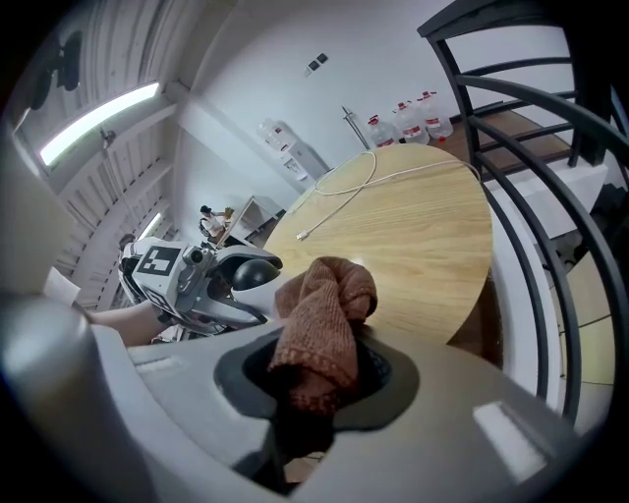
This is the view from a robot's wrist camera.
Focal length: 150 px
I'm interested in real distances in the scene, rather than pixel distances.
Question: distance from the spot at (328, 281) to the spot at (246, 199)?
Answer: 313 centimetres

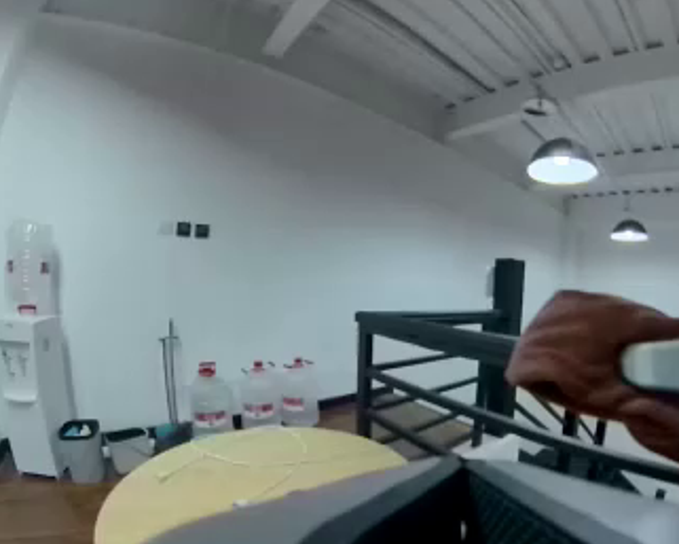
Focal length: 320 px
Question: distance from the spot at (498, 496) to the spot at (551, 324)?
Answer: 13 centimetres

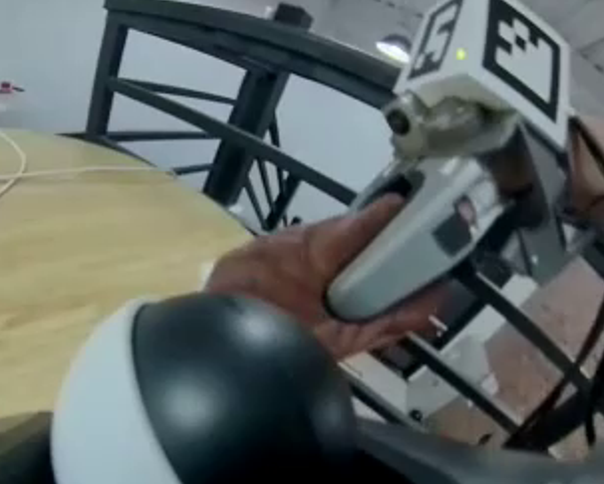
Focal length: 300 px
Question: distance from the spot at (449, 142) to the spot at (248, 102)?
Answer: 139 centimetres

